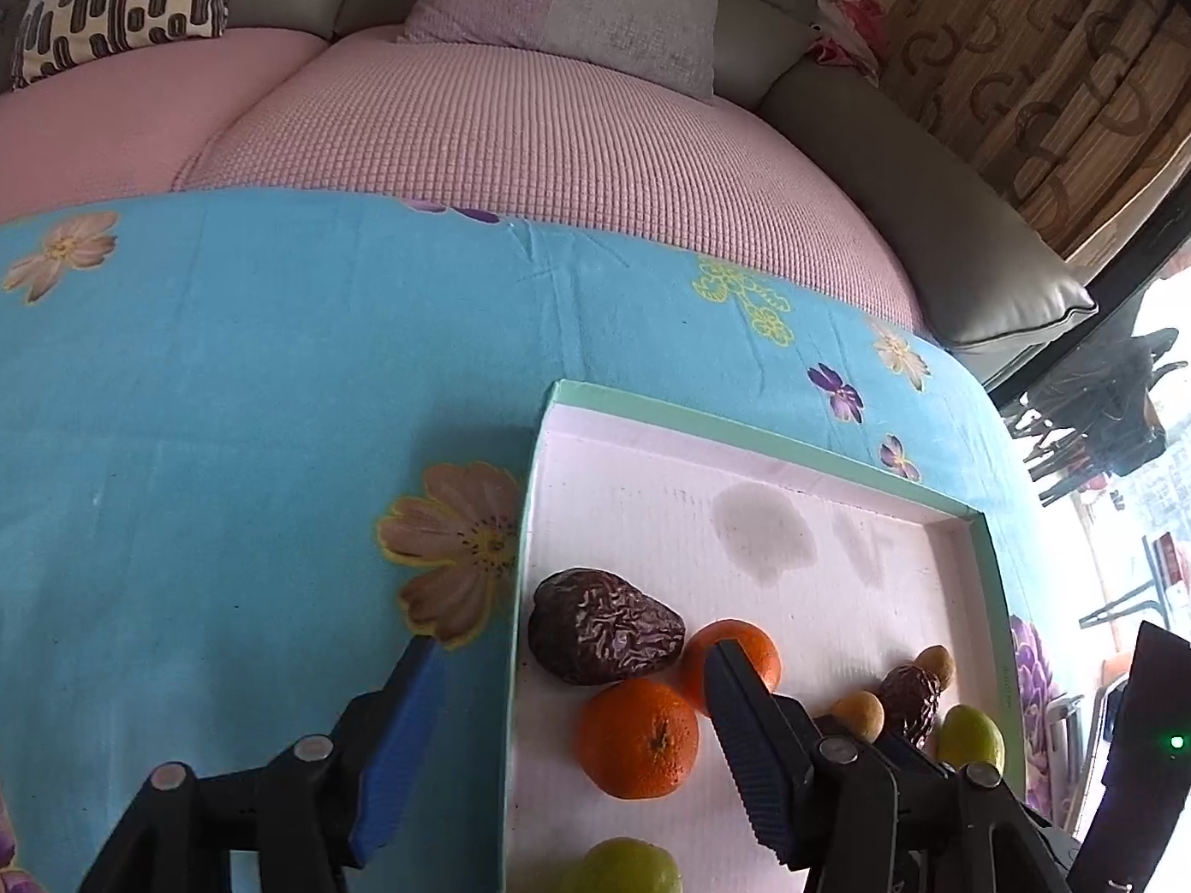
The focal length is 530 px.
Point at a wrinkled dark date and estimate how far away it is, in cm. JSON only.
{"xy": [592, 628], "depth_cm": 15.3}
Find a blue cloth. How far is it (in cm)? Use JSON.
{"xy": [139, 481], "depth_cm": 15.0}
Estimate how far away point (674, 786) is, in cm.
14.2
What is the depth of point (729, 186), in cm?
39.3
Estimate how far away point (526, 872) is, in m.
0.138
